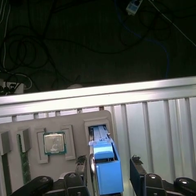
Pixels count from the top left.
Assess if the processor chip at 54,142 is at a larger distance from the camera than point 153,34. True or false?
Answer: False
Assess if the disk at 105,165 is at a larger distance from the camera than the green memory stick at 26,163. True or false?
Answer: False
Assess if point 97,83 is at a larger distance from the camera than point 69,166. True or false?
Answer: True
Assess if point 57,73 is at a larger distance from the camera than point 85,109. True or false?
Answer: True
